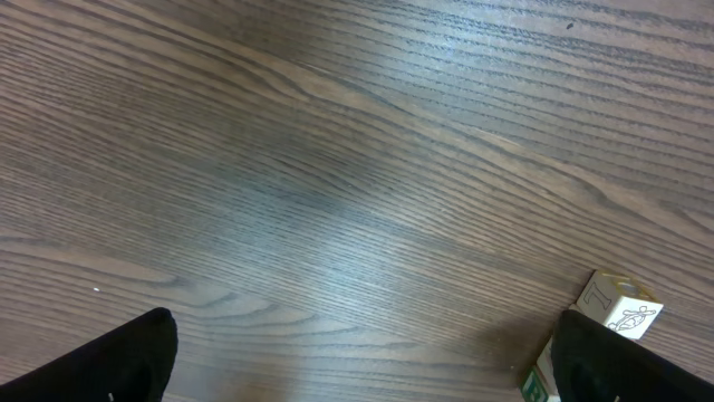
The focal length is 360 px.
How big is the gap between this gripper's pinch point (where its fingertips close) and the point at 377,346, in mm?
201

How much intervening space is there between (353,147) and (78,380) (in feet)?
0.564

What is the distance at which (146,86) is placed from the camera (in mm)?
200

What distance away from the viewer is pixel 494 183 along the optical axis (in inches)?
8.86

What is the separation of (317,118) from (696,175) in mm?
237

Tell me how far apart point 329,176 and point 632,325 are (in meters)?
0.219

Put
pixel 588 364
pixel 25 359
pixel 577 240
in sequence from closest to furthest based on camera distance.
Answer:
pixel 588 364
pixel 577 240
pixel 25 359

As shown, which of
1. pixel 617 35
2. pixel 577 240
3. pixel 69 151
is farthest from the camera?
pixel 577 240

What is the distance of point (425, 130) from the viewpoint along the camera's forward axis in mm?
211

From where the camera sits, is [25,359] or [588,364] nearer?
[588,364]

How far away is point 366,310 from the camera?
26.6 centimetres

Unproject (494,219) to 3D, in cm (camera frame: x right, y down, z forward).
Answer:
(8.8, 1.1, 23.5)

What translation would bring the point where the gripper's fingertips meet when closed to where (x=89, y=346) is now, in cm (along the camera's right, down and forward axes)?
(-5.1, -0.6, -2.6)

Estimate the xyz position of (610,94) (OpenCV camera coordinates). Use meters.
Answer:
(0.143, -0.061, 0.203)

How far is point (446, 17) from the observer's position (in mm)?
187

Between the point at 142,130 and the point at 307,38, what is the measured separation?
0.362ft

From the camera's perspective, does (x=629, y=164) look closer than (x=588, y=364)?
No

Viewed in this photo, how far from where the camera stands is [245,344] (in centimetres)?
27.8

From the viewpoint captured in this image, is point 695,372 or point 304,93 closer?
point 304,93

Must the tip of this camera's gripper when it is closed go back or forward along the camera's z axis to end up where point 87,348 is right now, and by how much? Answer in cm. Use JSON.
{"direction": "back", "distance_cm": 2.6}

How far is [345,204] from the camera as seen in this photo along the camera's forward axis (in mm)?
231

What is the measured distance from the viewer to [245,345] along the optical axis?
0.278m

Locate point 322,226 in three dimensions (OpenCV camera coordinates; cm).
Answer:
(-2.3, 1.6, 23.6)

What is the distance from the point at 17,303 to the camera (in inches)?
10.22

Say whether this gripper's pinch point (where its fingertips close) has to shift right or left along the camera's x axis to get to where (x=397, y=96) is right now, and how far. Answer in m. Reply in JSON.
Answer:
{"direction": "right", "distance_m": 0.023}

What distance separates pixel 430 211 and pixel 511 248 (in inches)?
2.52

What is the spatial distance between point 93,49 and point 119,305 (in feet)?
0.572
